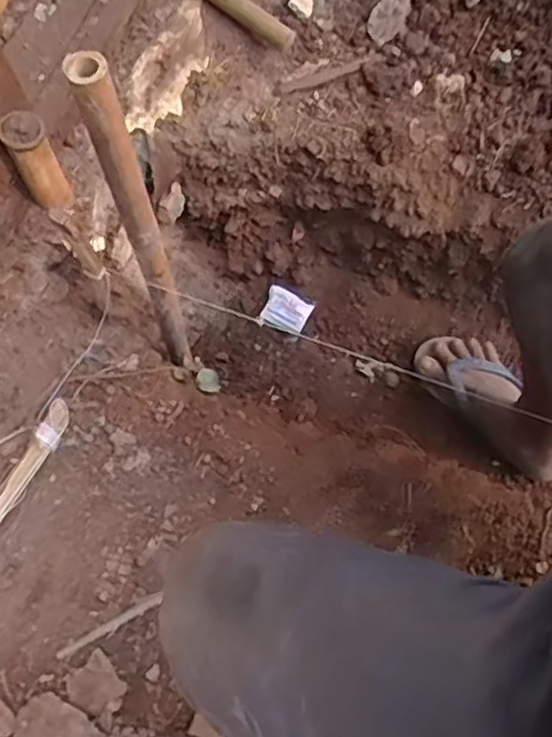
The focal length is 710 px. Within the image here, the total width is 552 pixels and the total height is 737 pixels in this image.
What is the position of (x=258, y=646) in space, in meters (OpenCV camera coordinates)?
(-0.011, 0.183, 0.489)

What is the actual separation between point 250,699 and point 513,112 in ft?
2.765

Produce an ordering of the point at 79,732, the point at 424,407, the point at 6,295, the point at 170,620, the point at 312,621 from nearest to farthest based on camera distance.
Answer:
the point at 312,621, the point at 170,620, the point at 79,732, the point at 6,295, the point at 424,407

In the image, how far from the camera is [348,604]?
502mm

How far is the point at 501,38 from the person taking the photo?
1.000 meters

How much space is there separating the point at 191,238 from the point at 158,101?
9.31 inches

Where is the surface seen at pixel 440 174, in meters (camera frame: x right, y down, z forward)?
(0.235, -0.276, 0.987)

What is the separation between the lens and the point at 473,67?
3.294ft

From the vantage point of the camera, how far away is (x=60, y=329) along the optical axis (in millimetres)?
857

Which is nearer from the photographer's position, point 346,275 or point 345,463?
point 345,463

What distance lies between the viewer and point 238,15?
0.952 metres

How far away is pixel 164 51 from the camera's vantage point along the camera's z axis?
0.945 metres

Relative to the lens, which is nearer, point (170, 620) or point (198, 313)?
point (170, 620)

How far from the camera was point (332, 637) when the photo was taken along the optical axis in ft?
1.567

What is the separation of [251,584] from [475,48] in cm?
85.1

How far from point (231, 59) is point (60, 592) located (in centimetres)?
70.7

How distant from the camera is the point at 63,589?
76.9cm

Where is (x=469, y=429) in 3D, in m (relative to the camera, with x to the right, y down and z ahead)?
(0.300, 0.093, 1.105)

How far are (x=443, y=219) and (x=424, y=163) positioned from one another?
0.277ft

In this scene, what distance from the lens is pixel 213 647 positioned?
51.1 cm

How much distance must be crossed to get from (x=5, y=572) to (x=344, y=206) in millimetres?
649

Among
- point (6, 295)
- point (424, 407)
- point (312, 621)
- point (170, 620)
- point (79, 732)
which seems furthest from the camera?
point (424, 407)

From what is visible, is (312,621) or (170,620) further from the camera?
(170,620)
